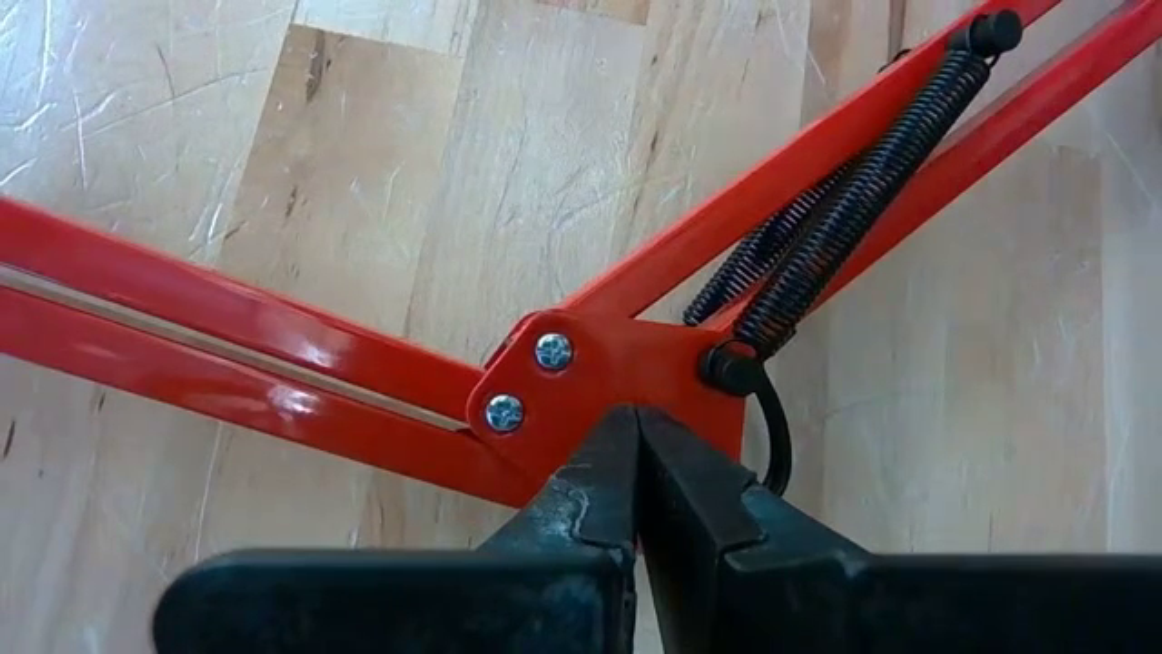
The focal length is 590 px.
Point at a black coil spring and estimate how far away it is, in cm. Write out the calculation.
Location: (890, 162)
Endpoints: (749, 345), (974, 52)
Span in the image = sqrt((974 - 749)^2 + (345 - 52)^2) = 369 px
Physical span ≈ 7.0 cm
Distance from the camera = focal length * physical span / span in the image = 590 * 7.0 / 369 = 11.2 cm
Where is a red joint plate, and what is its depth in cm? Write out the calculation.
Location: (636, 355)
Endpoints: (468, 403), (697, 379)
Span in the image = sqrt((697 - 468)^2 + (403 - 379)^2) = 230 px
Physical span ≈ 4.2 cm
Distance from the camera = focal length * physical span / span in the image = 590 * 4.2 / 230 = 10.8 cm
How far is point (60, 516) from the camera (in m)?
0.120
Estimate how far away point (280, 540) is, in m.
0.124
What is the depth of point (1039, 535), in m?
0.142
